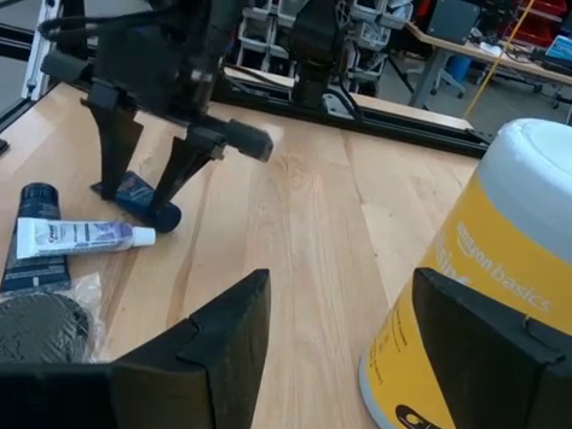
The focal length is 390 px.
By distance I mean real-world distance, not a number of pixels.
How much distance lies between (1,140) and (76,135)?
73 millimetres

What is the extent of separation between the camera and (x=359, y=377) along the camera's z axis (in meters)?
0.299

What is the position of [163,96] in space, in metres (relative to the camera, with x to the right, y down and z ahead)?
(-0.089, -0.086, 0.288)

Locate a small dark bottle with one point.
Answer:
[146,204]

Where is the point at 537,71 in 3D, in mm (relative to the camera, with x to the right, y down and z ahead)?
(1415, -804, 2124)

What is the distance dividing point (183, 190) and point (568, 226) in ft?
1.196

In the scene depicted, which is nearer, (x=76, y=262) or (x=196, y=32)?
(x=196, y=32)

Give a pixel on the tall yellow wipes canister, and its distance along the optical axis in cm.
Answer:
(543, 276), 16.4 cm

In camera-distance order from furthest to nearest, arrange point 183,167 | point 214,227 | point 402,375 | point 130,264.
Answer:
point 214,227, point 130,264, point 183,167, point 402,375

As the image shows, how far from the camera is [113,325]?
0.962 feet

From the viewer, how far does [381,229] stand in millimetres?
463

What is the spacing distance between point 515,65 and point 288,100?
2.021 m

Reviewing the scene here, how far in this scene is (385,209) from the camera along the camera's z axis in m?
0.498

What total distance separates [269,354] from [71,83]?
0.845ft

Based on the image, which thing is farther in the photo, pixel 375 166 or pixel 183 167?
pixel 375 166

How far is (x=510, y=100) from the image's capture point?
3974mm

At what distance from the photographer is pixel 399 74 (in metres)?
3.537

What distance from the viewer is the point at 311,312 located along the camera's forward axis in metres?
0.344

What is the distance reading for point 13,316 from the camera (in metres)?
0.273
